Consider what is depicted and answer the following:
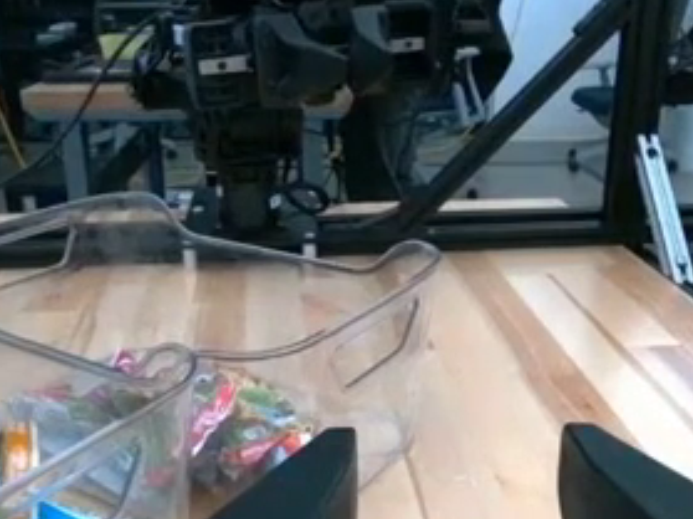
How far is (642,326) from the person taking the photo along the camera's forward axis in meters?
0.59

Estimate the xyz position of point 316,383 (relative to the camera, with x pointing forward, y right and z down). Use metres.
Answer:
(0.506, -0.018, 0.079)

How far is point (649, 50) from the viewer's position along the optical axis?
2.418 feet

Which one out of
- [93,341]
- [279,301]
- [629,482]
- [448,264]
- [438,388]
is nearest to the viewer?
[629,482]

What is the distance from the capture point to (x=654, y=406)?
0.48 metres

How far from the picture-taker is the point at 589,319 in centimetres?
61.1

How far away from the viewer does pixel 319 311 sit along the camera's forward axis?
627 millimetres

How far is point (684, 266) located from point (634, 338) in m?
0.16

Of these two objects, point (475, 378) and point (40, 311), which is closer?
point (475, 378)

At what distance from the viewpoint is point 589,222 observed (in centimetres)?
80.0

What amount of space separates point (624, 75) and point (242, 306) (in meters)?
0.42

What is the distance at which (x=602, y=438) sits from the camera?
9.7cm

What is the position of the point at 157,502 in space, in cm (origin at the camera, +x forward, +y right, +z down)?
(34.6, -8.1, 10.6)

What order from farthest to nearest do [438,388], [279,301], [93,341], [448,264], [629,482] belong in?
[448,264]
[279,301]
[93,341]
[438,388]
[629,482]

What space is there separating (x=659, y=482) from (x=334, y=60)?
47.5cm

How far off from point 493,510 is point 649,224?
0.47 m

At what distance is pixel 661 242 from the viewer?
72.0 centimetres

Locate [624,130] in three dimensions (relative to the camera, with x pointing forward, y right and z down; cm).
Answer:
(76.8, 26.7, -12.3)

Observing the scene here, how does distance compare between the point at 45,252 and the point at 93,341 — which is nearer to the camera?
the point at 93,341

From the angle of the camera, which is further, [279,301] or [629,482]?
[279,301]

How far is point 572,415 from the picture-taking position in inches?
18.40

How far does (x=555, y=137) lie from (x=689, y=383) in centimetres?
398.2

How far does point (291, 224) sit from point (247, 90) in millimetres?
204
